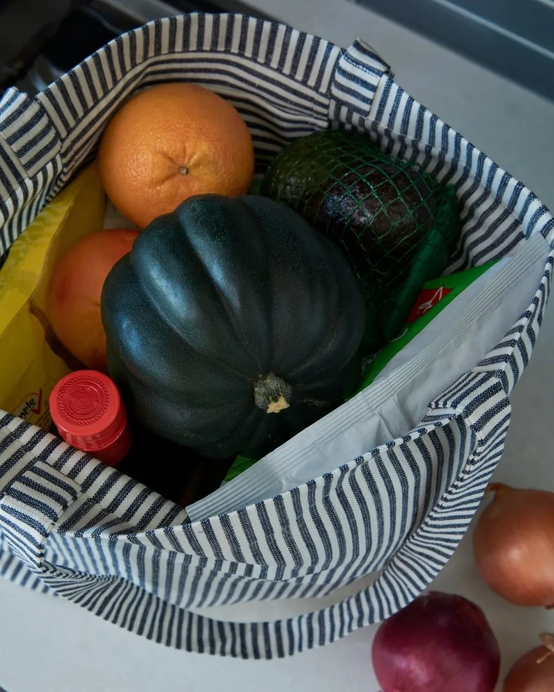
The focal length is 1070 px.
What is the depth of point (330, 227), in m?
0.607
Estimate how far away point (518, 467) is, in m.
0.672
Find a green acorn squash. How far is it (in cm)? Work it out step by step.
Location: (232, 325)
Opposite edges: (103, 317), (360, 333)
Size in the image = sqrt((360 - 103)^2 + (333 - 317)^2) = 257 px
Actual size ≈ 12.8 cm
Distance from the camera = focal length * actual size / size in the image = 1070 * 12.8 / 257 = 53.3 cm
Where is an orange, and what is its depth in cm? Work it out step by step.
Location: (173, 151)
Opposite edges: (101, 174), (246, 127)
Size in the image = sqrt((246 - 101)^2 + (174 - 127)^2) = 152 px
Actual size ≈ 8.4 cm
Distance from the camera = focal length * actual size / size in the image = 1070 * 8.4 / 152 = 59.1 cm
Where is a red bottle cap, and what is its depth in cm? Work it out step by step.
Location: (91, 415)
Opposite edges: (66, 375), (120, 461)
Size in the image = sqrt((120 - 66)^2 + (461 - 375)^2) = 102 px
Actual size ≈ 5.0 cm
Distance from the camera = focal length * actual size / size in the image = 1070 * 5.0 / 102 = 52.5 cm
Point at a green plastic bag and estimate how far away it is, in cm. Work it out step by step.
Location: (412, 326)
Opposite edges: (225, 482), (495, 260)
Size in the image = sqrt((495 - 225)^2 + (482 - 260)^2) = 350 px
Actual size ≈ 19.6 cm
Distance from the camera = focal length * actual size / size in the image = 1070 * 19.6 / 350 = 59.9 cm
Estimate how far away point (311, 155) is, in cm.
61.5
